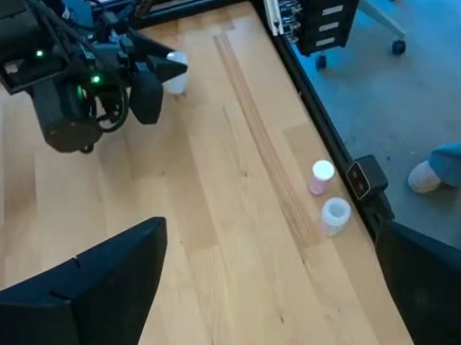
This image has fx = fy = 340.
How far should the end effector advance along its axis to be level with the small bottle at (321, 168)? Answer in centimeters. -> 30.8 centimeters
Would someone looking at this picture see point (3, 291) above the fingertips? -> no
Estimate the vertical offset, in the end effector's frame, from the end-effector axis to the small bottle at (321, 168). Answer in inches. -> down: 3.2 inches
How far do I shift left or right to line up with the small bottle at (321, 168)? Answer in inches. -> right: 3.5 inches
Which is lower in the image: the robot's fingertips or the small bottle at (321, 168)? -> the robot's fingertips
